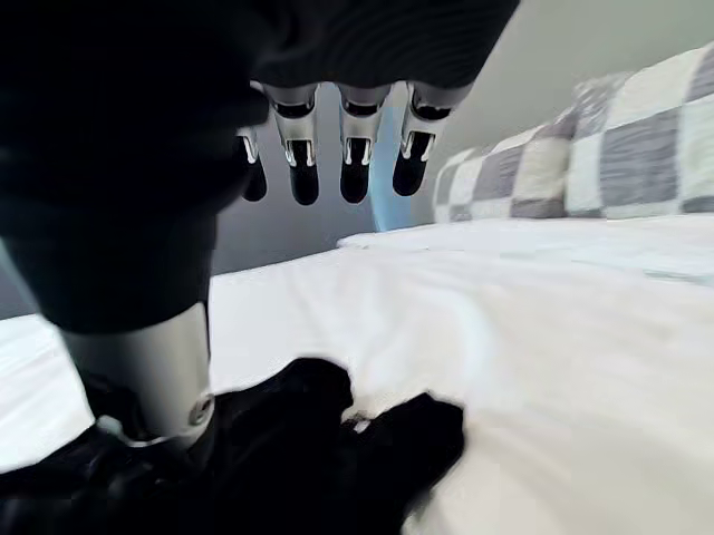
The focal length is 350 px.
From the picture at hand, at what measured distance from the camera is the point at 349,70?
69mm

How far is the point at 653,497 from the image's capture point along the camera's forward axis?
14.6 cm

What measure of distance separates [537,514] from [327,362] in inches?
5.01

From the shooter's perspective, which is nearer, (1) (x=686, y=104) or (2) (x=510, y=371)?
(2) (x=510, y=371)

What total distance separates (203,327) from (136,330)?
1.2 cm

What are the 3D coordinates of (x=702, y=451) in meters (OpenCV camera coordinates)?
(0.168, 0.078, 0.160)

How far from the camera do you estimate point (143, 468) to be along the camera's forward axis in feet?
0.24

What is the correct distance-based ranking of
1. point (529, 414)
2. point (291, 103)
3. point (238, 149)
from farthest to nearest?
point (529, 414) > point (291, 103) > point (238, 149)

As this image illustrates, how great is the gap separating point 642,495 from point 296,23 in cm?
20.9

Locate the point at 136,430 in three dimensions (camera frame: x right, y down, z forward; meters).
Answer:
(-0.039, 0.028, 0.068)

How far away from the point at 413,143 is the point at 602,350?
220mm

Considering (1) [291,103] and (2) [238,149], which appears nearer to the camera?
(2) [238,149]

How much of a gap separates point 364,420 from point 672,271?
15.50 inches

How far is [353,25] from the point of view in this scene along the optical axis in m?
0.06

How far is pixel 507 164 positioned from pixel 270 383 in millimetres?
950

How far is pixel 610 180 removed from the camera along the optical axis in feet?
2.23

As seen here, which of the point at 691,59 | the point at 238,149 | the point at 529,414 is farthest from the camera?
the point at 691,59

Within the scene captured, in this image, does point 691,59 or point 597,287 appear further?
point 691,59

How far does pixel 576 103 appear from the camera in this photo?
0.79 m

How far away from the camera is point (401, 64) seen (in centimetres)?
7.0

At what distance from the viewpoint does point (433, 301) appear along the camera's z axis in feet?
1.39

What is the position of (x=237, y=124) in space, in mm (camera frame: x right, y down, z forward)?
(-16, -26, 56)

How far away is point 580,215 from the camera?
0.75 meters
